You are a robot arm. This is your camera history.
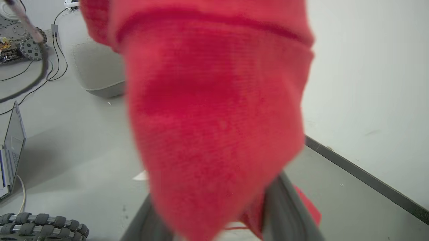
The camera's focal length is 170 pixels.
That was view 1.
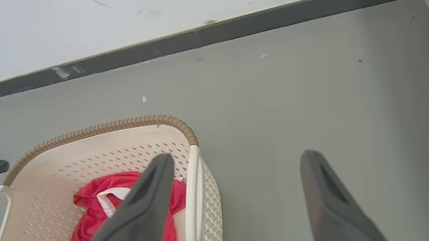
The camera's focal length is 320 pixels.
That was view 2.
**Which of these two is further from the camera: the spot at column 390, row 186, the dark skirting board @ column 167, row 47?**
That would be the dark skirting board @ column 167, row 47.

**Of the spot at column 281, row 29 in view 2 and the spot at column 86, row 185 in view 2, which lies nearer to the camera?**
The spot at column 86, row 185 in view 2 sits closer.

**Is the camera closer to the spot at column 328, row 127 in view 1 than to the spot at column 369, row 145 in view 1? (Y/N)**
N

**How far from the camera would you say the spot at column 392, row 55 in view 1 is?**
347 millimeters from the camera.

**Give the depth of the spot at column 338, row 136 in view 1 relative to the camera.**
I'd say 522 millimeters.

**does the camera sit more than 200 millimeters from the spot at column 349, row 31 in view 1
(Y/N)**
Y

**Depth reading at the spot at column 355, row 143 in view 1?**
About 488 millimeters.

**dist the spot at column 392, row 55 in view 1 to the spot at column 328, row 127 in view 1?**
I'd say 256 millimeters.

